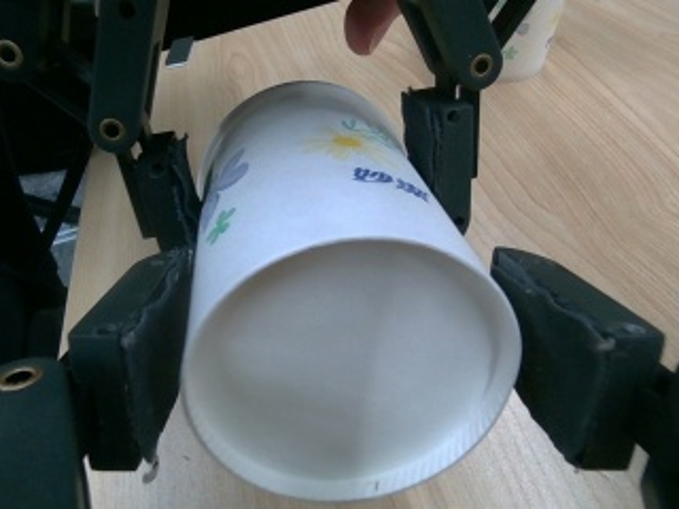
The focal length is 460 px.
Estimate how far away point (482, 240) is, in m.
0.226
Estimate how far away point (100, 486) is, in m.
0.182
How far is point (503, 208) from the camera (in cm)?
23.7
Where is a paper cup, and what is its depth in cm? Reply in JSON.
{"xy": [351, 355], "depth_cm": 6.7}
